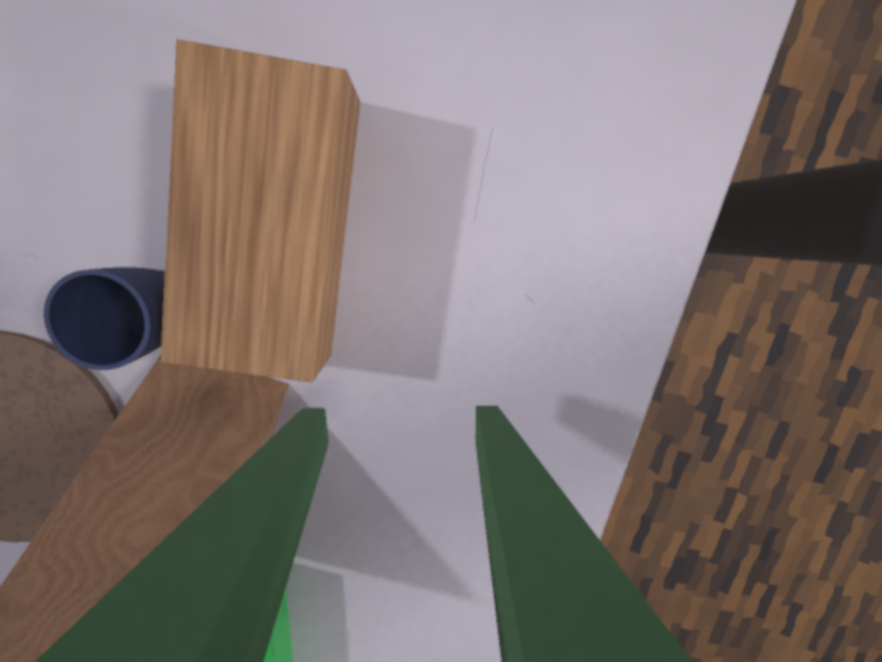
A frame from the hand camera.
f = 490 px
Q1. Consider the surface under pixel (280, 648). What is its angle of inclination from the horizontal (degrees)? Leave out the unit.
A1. 89

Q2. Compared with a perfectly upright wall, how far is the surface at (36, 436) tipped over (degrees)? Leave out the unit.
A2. 90

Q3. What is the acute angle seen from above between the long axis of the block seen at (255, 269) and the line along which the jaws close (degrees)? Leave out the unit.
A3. 81

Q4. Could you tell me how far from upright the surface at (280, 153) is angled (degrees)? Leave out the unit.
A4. 90

